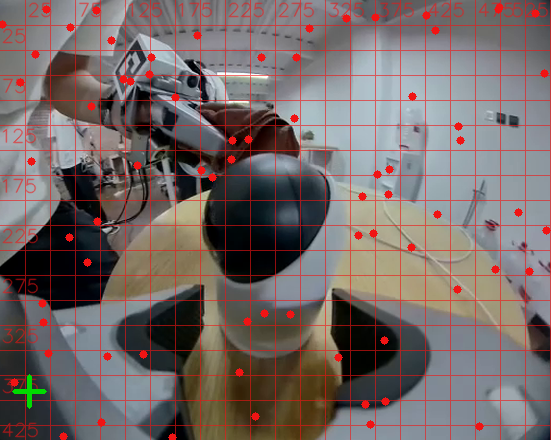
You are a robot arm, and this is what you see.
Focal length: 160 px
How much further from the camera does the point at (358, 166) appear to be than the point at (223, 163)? 1.772 meters.
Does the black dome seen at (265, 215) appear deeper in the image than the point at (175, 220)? No.
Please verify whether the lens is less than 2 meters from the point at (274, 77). No.
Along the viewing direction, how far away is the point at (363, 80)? 1.450 meters.
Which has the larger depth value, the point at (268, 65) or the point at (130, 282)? The point at (268, 65).
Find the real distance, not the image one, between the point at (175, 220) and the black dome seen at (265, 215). 0.254 meters.
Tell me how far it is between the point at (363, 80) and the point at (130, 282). 2.532 meters.
